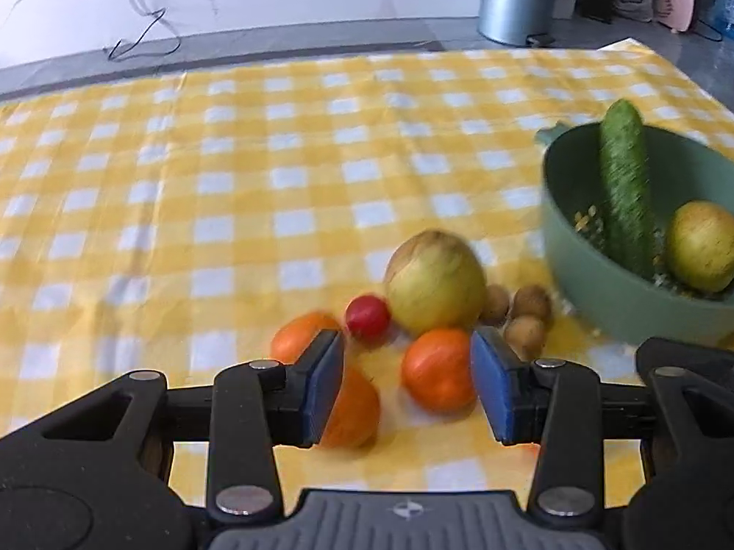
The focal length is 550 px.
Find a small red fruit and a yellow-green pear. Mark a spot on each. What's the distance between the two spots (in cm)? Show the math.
Small red fruit: at (368, 317), depth ~ 32.5 cm
Yellow-green pear: at (704, 245), depth ~ 35.1 cm
Difference in the image plane ~ 23.9 cm
Depth difference = 35.1 - 32.5 = 2.6 cm
Distance = sqrt(difference in the image plane**2 + depth difference**2) = sqrt(23.9**2 + 2.6**2) = 24.0 cm
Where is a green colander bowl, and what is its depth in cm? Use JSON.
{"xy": [582, 286], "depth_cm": 31.8}
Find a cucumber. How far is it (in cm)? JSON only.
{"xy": [626, 183], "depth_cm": 36.8}
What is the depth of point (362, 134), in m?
0.512
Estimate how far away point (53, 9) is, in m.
1.411
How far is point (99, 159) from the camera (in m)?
0.458
